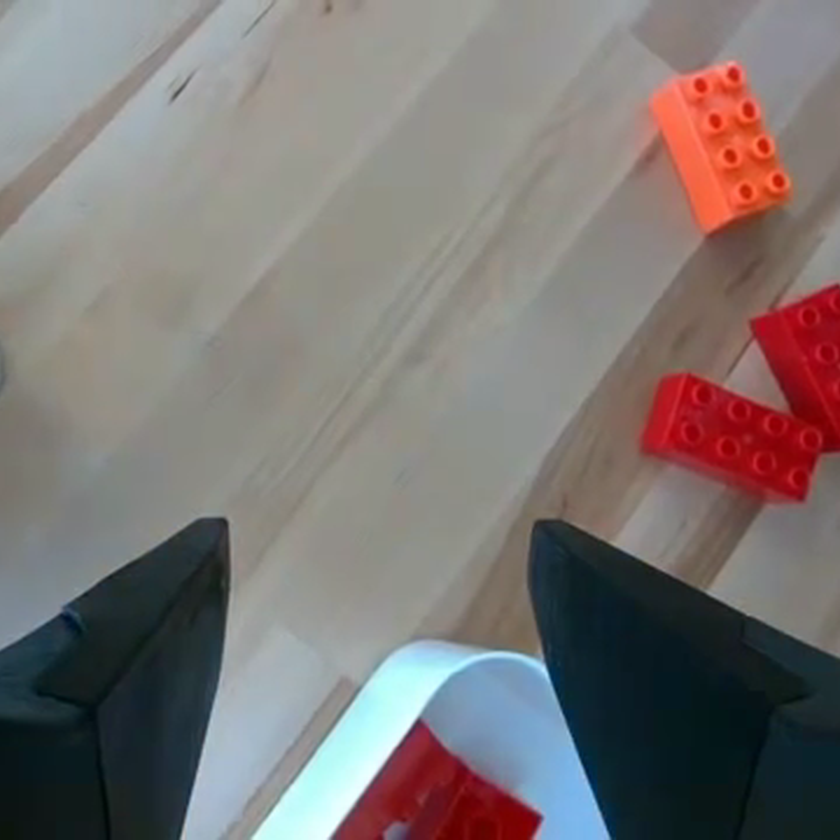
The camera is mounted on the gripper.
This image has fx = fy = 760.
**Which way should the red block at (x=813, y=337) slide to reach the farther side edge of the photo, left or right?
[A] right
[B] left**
[B]

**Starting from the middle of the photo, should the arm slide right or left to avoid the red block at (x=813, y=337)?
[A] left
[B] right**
[A]

